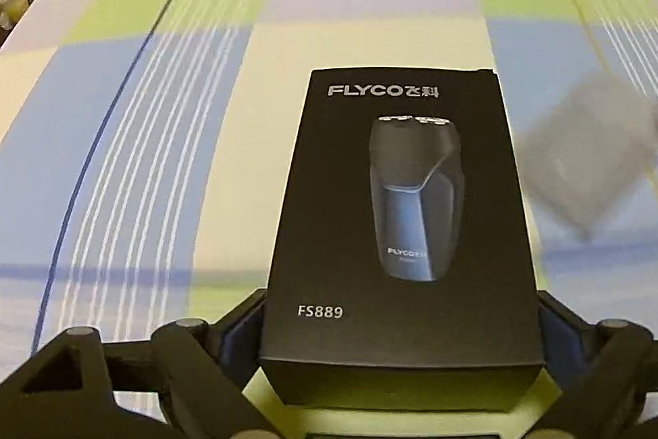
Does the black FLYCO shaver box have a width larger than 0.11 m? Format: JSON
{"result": false}

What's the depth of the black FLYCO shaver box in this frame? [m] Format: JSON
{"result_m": 0.132}

